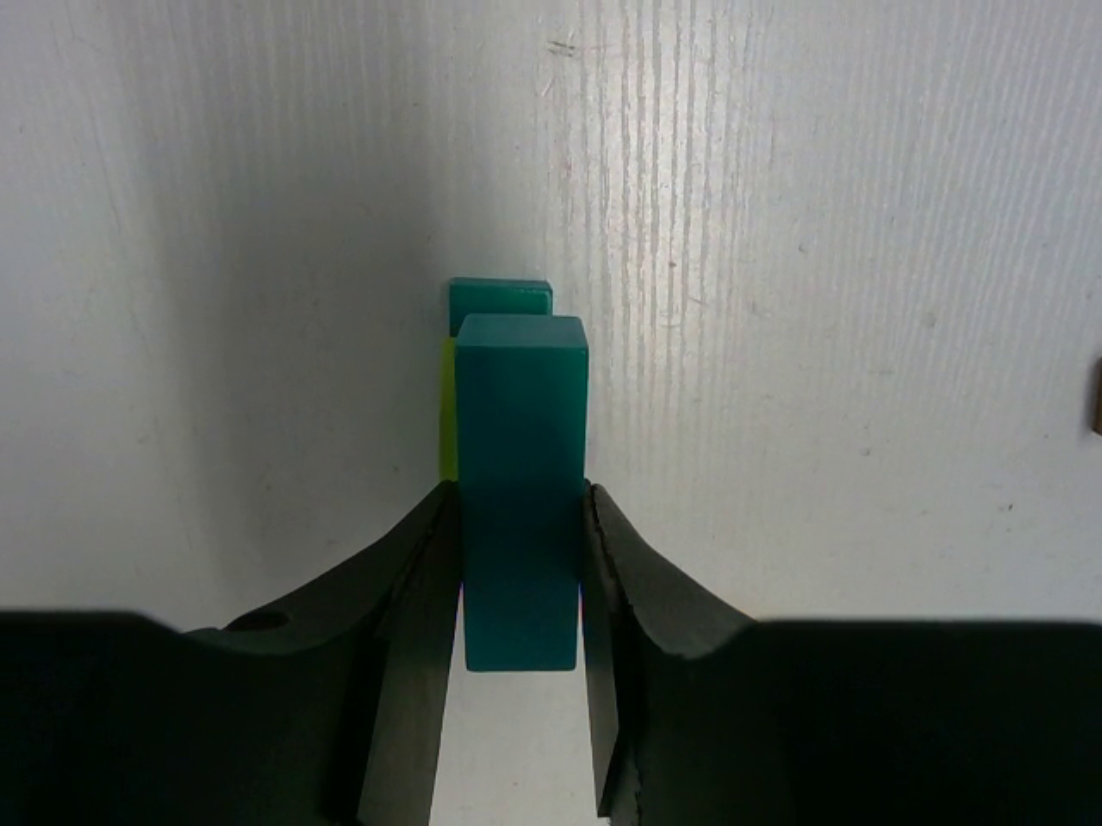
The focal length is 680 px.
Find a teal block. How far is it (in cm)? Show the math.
Pixel: (522, 365)
Edge pixels: (460, 493), (582, 493)
Apparent span = 582 - 460 = 122 px
Actual span: about 2.4 cm
Depth = focal length * actual span / apparent span = 680 * 2.4 / 122 = 13.4 cm
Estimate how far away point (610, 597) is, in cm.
8.9
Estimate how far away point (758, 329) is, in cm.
18.3
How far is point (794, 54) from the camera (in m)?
0.160
